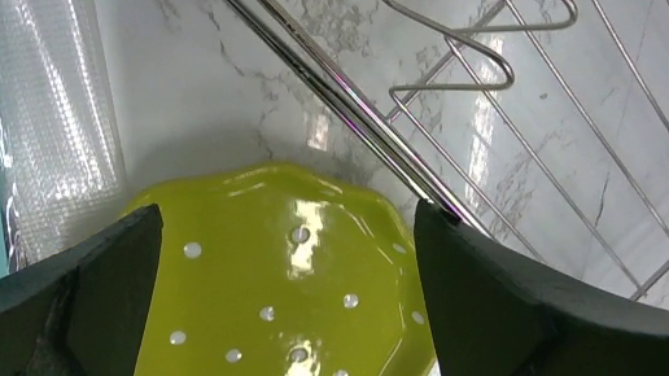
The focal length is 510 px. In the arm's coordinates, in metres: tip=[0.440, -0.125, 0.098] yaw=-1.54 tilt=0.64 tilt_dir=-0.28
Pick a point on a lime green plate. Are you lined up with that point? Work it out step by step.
Lime green plate: at (288, 348)
Going straight down, the gripper lands at: (253, 158)
Gap right in the image ≈ 0.018 m
Gap up in the image ≈ -0.107 m
Image right, in the arm's axes = (cos(yaw), sin(yaw)) = (cos(-1.54), sin(-1.54)) = (0.031, -1.000)
Image up, in the arm's axes = (-sin(yaw), cos(yaw)) = (1.000, 0.031)
Move = gap right * image right + gap up * image up = 0.018 * (0.031, -1.000) + (-0.107) * (1.000, 0.031) = (-0.106, -0.021) m
Goal = tip + move = (0.440, -0.125) + (-0.106, -0.021) = (0.334, -0.146) m
Length of the move = sqrt((-0.106)^2 + (-0.021)^2) = 0.108 m
Lined up (within 0.02 m)? 0.108 >= 0.02, so no
